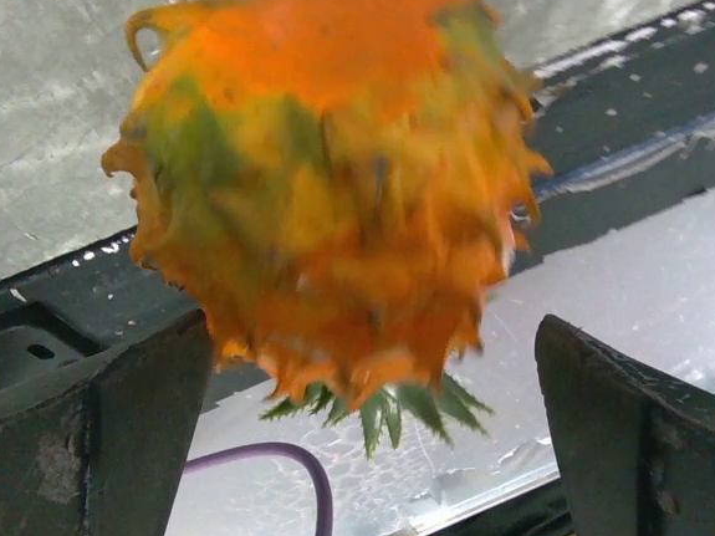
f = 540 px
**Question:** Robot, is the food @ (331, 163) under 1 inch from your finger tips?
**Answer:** No.

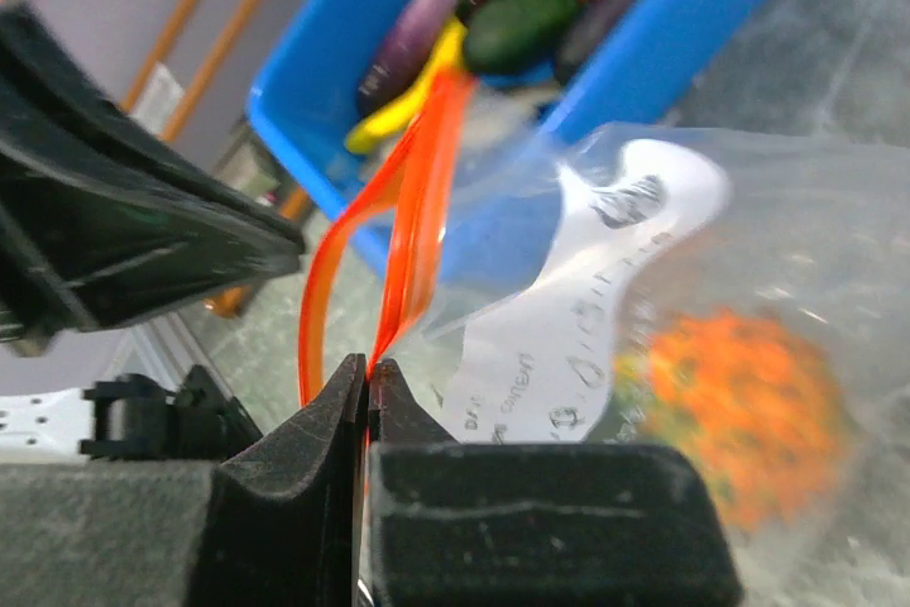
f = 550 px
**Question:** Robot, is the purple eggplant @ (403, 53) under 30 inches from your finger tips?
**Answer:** Yes.

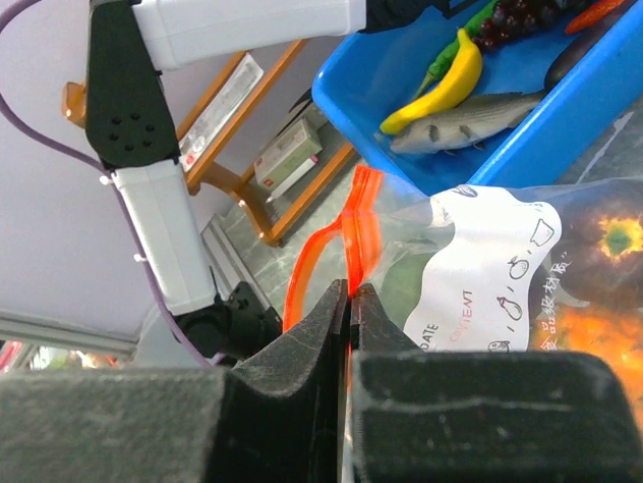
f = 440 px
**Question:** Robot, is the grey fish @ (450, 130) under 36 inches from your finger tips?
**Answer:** Yes.

